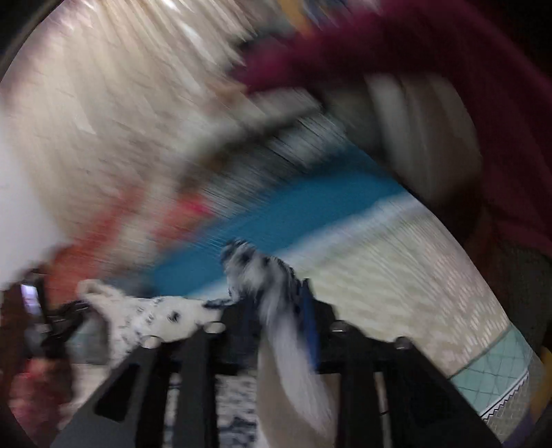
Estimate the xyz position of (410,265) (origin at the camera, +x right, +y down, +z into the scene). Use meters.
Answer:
(0.193, 0.043, 0.262)

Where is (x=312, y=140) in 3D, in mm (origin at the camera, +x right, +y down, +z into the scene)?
(104, -278, 578)

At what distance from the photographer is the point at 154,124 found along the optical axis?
97.4 cm

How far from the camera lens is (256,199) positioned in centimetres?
64.5

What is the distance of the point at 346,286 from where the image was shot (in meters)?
0.30

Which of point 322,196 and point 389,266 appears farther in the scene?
point 322,196

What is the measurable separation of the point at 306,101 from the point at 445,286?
0.61 m

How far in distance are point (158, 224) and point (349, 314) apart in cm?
67.5

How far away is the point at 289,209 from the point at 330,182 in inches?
5.08

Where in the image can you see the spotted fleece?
(252,265)

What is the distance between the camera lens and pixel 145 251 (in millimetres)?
683

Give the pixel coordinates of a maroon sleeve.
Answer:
[414,52]

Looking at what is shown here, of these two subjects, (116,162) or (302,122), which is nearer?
(302,122)

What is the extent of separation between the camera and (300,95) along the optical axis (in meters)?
0.55

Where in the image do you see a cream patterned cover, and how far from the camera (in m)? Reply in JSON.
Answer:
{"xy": [397, 276], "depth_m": 0.263}

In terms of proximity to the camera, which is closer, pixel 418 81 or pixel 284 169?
pixel 418 81

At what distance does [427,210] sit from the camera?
33.7 cm

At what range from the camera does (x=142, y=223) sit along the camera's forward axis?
70.8 cm

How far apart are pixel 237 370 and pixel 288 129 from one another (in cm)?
66.0

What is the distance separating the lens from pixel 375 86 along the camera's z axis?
0.43m
